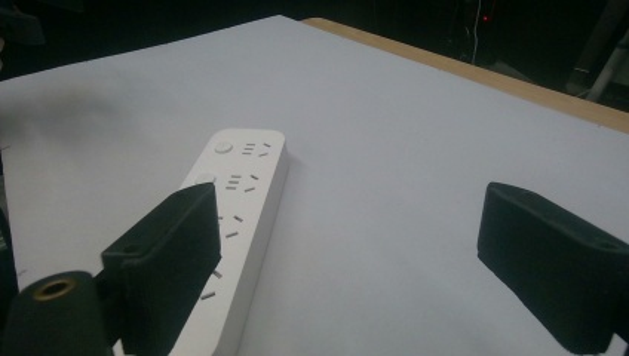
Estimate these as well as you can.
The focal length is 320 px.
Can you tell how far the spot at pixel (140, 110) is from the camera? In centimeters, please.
Depth: 39.5 cm.
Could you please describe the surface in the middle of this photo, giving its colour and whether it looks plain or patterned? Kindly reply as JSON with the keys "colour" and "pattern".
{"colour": "white", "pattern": "plain"}
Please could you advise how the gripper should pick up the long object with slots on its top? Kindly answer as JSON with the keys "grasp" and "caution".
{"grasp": "close the jaws across its narrow width, on its two long sides", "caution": "keep the jaws and anything metal out of the slots"}
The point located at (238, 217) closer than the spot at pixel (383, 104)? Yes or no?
yes
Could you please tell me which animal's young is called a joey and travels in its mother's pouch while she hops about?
A kangaroo's young is called a joey.
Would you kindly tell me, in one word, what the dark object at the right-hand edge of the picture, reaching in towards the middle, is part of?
Gripper
